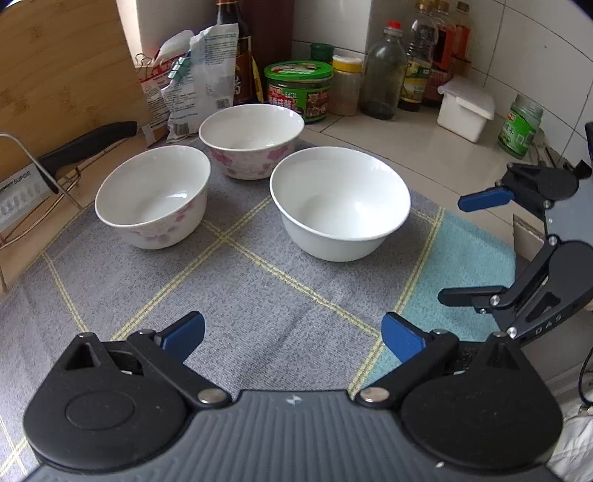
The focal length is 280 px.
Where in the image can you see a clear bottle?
(384, 74)

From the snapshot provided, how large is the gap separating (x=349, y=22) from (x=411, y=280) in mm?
422

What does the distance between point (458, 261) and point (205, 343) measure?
0.767ft

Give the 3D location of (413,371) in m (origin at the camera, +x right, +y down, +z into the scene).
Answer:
(0.036, 0.037, 0.072)

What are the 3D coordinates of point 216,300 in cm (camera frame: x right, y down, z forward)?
(-5.8, 3.9, 20.1)

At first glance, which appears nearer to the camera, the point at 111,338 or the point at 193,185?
the point at 111,338

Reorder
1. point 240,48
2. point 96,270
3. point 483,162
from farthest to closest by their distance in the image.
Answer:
1. point 483,162
2. point 240,48
3. point 96,270

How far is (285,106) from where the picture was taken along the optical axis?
0.360 meters

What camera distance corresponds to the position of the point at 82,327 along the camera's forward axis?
173mm

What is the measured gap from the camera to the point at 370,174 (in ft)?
0.783

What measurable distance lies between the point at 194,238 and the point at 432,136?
1.330 ft

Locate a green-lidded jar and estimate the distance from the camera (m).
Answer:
(298,91), 0.339 m

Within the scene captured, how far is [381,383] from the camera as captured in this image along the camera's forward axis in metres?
0.064

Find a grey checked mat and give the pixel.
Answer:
(259, 304)

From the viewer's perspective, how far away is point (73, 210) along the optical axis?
25.1cm

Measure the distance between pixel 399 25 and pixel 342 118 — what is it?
191mm

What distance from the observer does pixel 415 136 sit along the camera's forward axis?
0.392m

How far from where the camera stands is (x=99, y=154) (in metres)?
0.327

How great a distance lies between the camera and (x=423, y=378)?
6.8cm

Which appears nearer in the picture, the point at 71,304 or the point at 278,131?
the point at 71,304

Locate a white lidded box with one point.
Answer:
(465, 109)

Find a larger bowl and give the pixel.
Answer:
(339, 202)

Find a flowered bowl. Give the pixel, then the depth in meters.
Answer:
[152, 197], 0.250 meters
